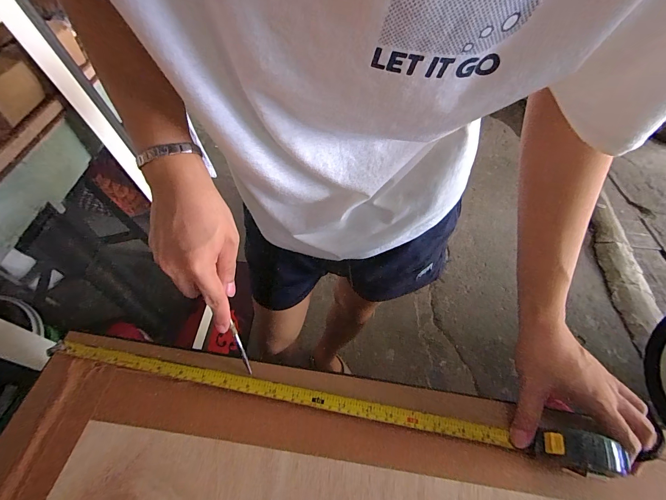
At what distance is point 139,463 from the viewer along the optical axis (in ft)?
1.004

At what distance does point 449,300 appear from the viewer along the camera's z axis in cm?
129.4

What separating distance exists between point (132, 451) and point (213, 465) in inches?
3.22

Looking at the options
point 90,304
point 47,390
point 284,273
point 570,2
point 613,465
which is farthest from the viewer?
point 90,304

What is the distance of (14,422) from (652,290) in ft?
6.724

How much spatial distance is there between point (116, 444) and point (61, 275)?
117.1 cm

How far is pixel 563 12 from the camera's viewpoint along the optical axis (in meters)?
0.164

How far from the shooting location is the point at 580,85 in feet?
0.684

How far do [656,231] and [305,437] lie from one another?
6.872ft

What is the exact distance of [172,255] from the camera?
0.287m

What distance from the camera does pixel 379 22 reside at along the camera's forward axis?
16.7 cm

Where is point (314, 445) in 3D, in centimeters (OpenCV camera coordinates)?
(-1.8, 19.7, 31.9)

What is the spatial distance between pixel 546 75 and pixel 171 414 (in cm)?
42.9

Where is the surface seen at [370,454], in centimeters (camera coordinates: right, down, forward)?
(3.8, 20.4, 31.8)

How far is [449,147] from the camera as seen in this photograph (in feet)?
1.217

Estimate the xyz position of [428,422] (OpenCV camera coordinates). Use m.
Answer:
(0.100, 0.181, 0.335)

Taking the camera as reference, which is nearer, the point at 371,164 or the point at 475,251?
the point at 371,164

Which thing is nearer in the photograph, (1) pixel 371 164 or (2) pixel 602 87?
(2) pixel 602 87

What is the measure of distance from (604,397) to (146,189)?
3.200ft

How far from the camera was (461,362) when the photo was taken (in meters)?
1.155

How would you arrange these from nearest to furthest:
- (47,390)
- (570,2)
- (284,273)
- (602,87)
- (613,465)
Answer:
(570,2)
(602,87)
(613,465)
(47,390)
(284,273)

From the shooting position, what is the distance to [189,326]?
1095mm

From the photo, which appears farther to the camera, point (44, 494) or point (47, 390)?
point (47, 390)
